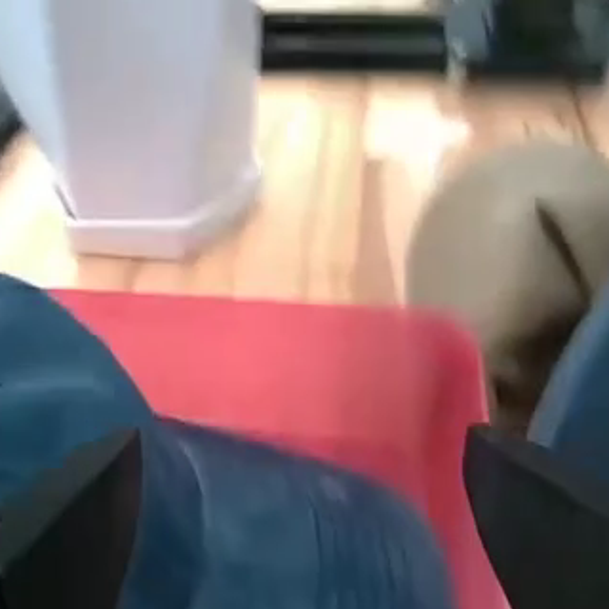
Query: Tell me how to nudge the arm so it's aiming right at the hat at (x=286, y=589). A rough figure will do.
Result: 1mm left, 59mm down
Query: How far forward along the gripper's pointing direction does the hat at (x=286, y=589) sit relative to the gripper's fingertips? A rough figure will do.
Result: 34mm
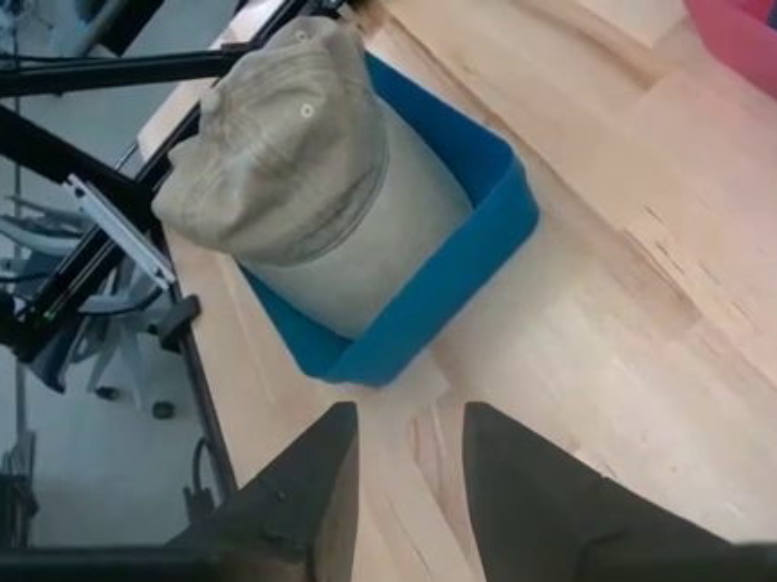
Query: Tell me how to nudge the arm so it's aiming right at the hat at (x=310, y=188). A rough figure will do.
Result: 41mm left, 11mm up
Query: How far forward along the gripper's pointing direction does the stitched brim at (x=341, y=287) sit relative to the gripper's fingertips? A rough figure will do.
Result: 271mm
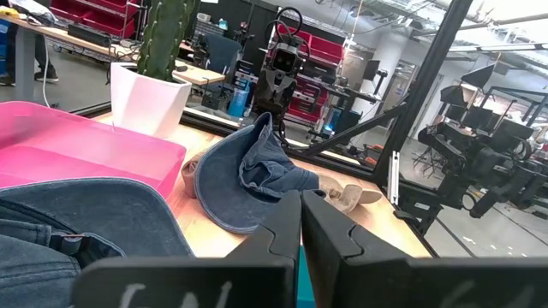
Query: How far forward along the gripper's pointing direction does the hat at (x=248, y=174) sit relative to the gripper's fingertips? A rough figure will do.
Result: 321mm
